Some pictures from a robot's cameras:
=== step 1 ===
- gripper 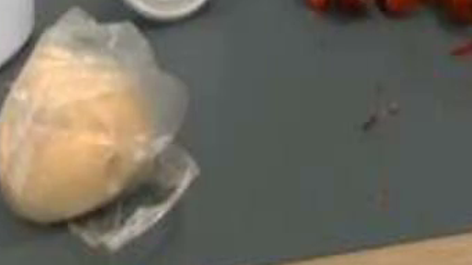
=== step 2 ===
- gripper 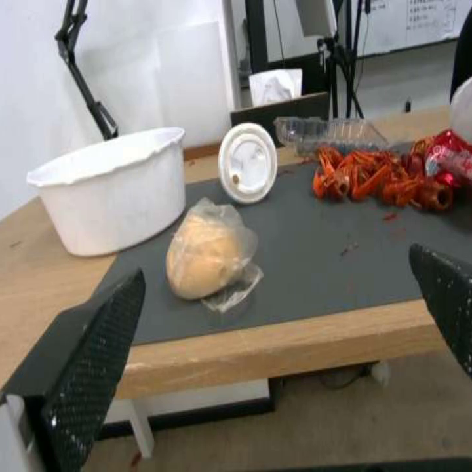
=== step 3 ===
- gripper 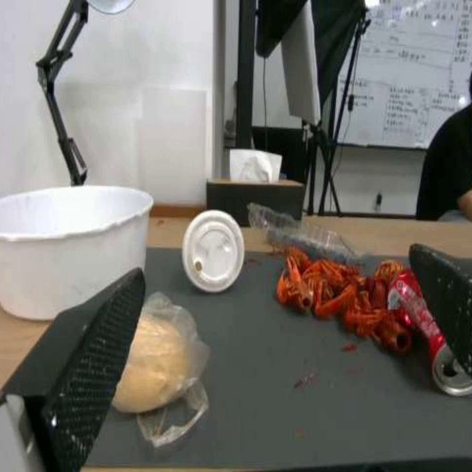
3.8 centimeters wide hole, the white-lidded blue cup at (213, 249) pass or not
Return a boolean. False
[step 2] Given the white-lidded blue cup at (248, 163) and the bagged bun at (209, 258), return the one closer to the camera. The bagged bun is nearer the lens.
